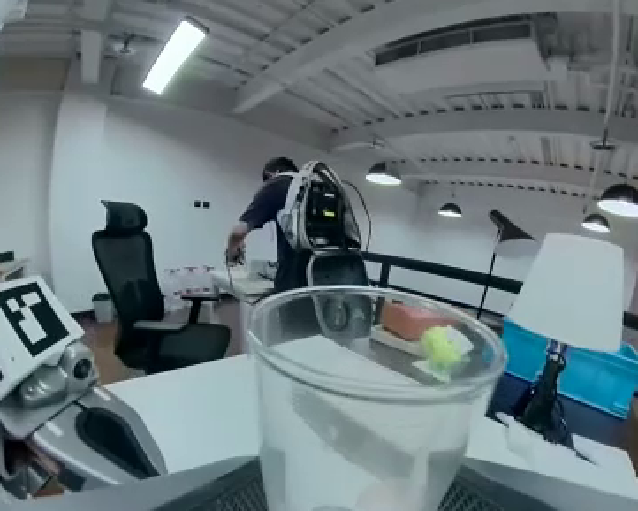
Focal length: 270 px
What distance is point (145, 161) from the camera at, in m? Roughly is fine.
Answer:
Maybe 3.20 m.
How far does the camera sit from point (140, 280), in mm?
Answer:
Point (140, 280) sits about 1358 mm away.
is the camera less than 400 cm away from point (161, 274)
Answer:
yes
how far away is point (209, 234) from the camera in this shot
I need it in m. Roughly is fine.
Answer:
Approximately 3.78 m.
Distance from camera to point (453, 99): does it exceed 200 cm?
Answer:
yes
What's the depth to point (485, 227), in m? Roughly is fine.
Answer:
I'd say 4.92 m.
